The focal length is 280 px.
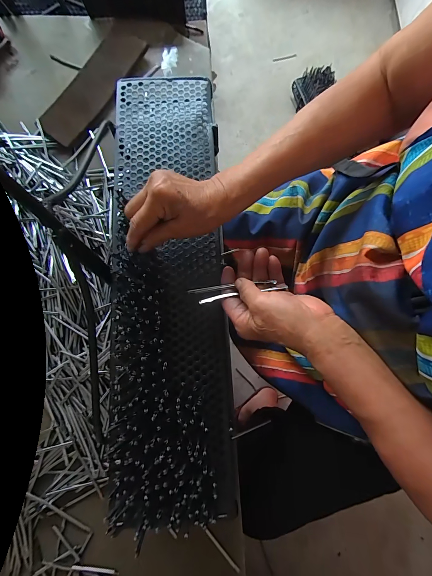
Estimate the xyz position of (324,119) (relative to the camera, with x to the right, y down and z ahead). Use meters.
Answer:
(0.114, -0.177, 0.291)

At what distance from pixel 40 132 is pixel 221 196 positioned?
425 mm

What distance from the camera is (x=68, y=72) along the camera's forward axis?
0.535m

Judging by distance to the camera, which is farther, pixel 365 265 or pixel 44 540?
pixel 44 540

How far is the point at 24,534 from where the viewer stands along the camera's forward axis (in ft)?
1.291

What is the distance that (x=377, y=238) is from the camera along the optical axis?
10.37 inches

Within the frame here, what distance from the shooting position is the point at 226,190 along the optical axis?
11.96 inches

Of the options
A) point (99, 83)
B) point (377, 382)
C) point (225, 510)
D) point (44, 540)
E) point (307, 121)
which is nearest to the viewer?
point (377, 382)

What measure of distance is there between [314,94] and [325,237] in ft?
3.004

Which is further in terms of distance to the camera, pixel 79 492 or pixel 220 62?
pixel 220 62

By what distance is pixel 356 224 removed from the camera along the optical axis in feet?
1.016

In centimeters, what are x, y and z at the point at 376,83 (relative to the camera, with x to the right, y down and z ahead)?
(15.7, -20.0, 27.1)

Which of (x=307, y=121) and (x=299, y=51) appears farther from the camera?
(x=299, y=51)

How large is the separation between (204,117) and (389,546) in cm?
128.7

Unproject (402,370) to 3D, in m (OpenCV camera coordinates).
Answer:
(0.173, 0.077, 0.256)

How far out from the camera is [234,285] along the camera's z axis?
0.331 meters

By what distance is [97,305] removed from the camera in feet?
1.428

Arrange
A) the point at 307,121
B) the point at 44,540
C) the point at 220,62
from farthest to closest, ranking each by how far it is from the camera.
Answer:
the point at 220,62 → the point at 44,540 → the point at 307,121

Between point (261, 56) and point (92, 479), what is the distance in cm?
149.1

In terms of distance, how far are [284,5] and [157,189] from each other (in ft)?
4.907

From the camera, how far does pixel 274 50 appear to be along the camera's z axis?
45.28 inches

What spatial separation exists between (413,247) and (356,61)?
1358 mm

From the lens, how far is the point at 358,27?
3.711 feet
